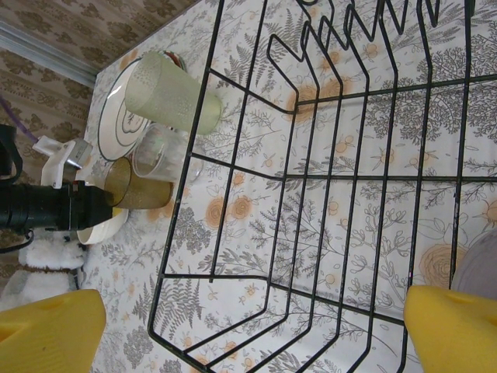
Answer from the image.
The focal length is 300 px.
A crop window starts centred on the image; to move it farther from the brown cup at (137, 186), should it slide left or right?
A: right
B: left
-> A
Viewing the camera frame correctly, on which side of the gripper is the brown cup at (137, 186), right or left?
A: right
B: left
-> B
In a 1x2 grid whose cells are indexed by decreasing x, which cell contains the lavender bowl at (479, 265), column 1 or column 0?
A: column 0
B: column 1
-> A
